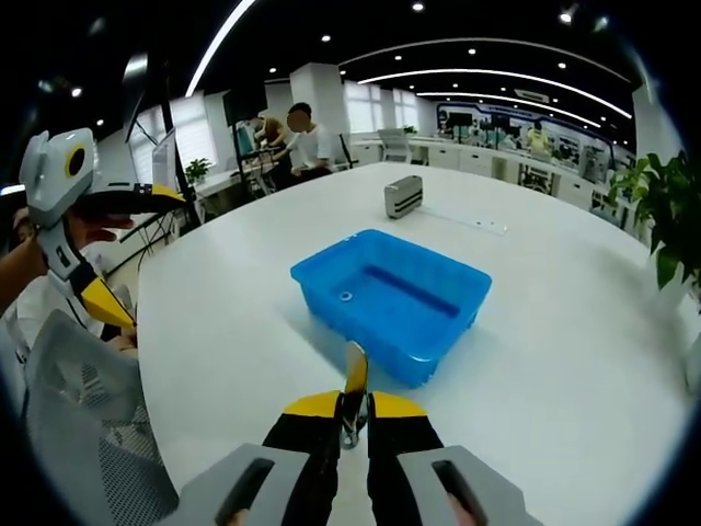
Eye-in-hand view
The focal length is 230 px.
Q1. Calculate the distance from point (455, 341) to point (352, 306). Report lengths in m. No need to be exact.
A1. Somewhere around 0.13 metres.

Q2. Work out whether point (455, 341) or point (523, 133) is the more distant one.
A2. Point (523, 133) sits farther back.

Q3. What's the range from the camera to point (284, 389)? Report lengths in m. No need to be exact.
A3. About 0.18 metres.

Q4. Quick one: depth of point (180, 299)? Report lengths in m. No need to be exact.
A4. Roughly 0.30 metres.

Q5. How far into the scene is point (352, 306), counting from the camera? Report lengths in m. No need to be exact.
A5. 0.25 metres from the camera.

